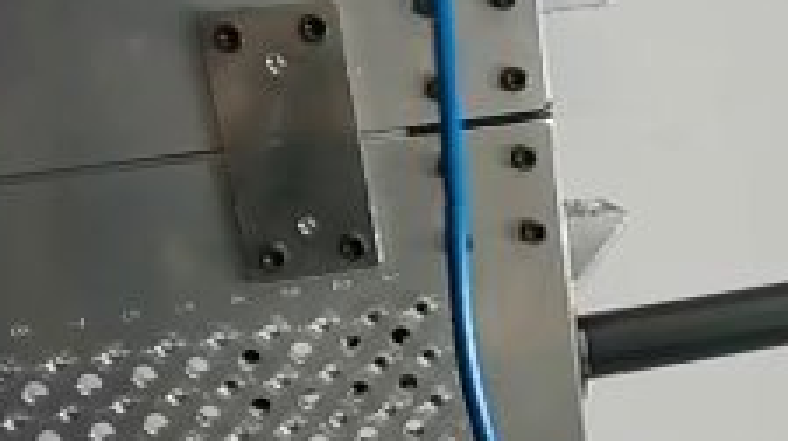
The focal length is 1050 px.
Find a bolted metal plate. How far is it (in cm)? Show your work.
Position in the image: (274, 47)
Edges: (267, 8), (311, 274)
Size in the image = sqrt((311 - 267)^2 + (274 - 8)^2) = 270 px
Actual size ≈ 9.7 cm
Depth = focal length * actual size / size in the image = 1050 * 9.7 / 270 = 37.7 cm
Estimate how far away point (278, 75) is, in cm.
38.6
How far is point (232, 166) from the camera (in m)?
0.39
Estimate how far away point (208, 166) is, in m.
0.39
